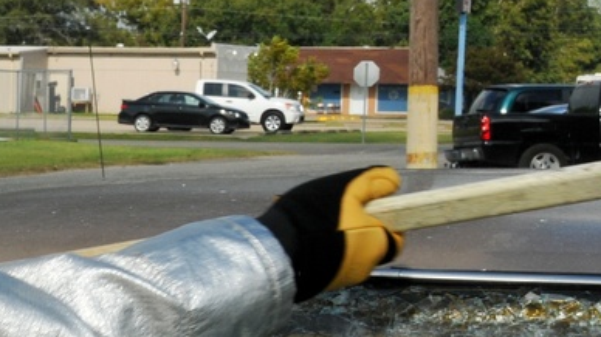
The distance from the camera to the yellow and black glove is 2.5 m.
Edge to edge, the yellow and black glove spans 0.1 m.
